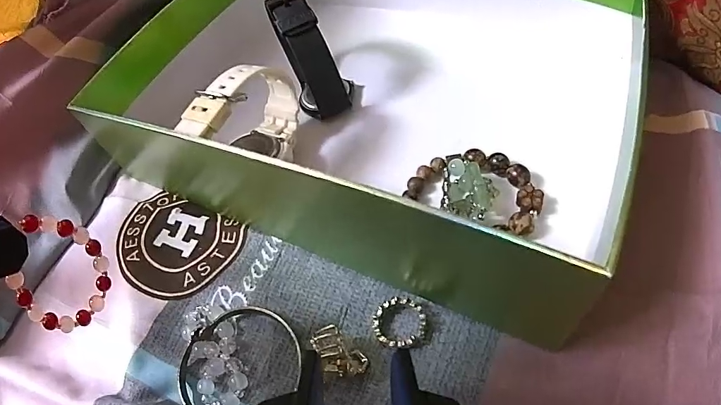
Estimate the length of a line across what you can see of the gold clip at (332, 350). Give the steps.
True size ~ 2.6 cm
Opposite edges: (313, 331), (356, 375)
Apparent size = sqrt((356 - 313)**2 + (375 - 331)**2) = 62 px
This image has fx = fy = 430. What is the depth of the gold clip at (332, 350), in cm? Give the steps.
Depth = focal length * true size / apparent size = 430 * 2.6 / 62 = 18.0 cm
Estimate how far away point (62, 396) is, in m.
0.185
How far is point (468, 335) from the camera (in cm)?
17.3
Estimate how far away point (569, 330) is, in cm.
13.7
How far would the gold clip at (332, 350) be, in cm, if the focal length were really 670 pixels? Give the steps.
Depth = focal length * true size / apparent size = 670 * 2.6 / 62 = 28.1 cm
